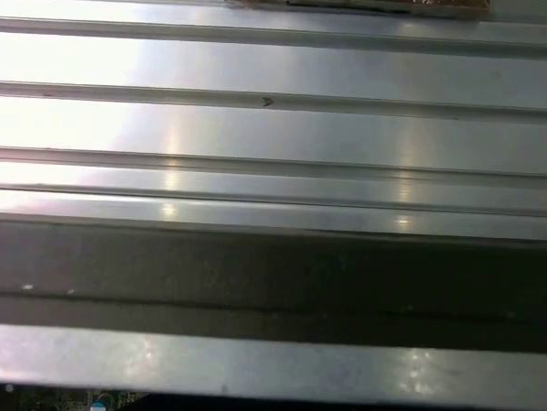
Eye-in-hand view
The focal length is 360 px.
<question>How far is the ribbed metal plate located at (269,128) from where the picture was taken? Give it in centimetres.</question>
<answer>I'd say 22.0 centimetres.</answer>
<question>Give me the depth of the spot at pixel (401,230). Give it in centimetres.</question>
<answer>21.8 centimetres from the camera.</answer>
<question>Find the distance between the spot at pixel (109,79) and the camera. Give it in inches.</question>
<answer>Depth: 8.5 inches.</answer>
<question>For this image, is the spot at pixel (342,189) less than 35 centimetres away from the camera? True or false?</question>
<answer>True</answer>
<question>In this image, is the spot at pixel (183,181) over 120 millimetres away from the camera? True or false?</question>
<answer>True</answer>
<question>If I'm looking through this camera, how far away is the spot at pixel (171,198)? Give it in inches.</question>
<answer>Estimated at 8.7 inches.</answer>
